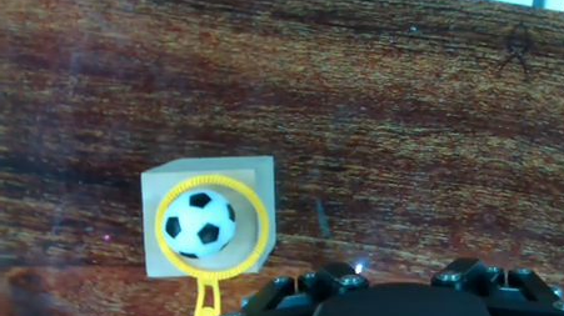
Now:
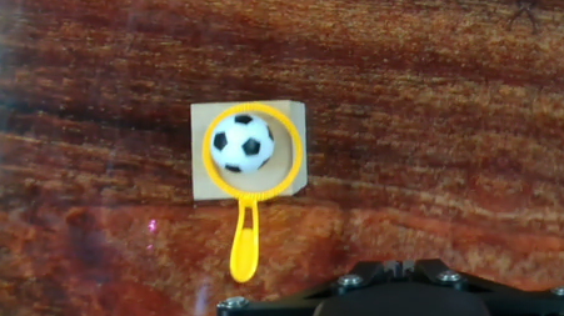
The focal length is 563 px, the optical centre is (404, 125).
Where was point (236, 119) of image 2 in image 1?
[192, 199]
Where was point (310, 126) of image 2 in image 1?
[279, 180]
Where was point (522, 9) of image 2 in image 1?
[513, 54]
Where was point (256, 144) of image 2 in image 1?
[215, 229]
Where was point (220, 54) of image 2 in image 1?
[177, 100]
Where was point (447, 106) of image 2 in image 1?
[430, 159]
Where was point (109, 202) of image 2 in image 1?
[56, 262]
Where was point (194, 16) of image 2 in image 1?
[146, 58]
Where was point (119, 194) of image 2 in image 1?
[67, 253]
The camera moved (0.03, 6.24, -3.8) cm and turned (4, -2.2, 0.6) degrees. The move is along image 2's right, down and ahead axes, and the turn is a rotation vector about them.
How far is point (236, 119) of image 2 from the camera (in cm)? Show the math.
Match in image 1: (192, 199)
Lens distortion: small
With the camera's turn undone = (192, 199) rotated by (-4, 2.2, -0.6) degrees = (215, 240)
Disparity in y = 240 − 119 = 121 px
Pixels from centre = 240 − 125 = 115 px
Depth = (focal length × move down − pixels from centre × move ahead) / disparity = (563 × 6.24 − 115 × (-3.8)) / 121 = (3513.12 − (-437)) / 121 = 3950.12 / 121 = 32.6 cm
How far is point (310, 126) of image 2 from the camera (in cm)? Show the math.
Match in image 1: (279, 180)
Lens distortion: small
With the camera's turn undone = (279, 180) rotated by (-4, 2.2, -0.6) degrees = (301, 221)
Disparity in y = 221 − 126 = 95 px
Pixels from centre = 221 − 125 = 96 px
Depth = (focal length × move down − pixels from centre × move ahead) / disparity = (563 × 6.24 − 96 × (-3.8)) / 95 = (3513.12 − (-364.8)) / 95 = 3877.92 / 95 = 40.8 cm
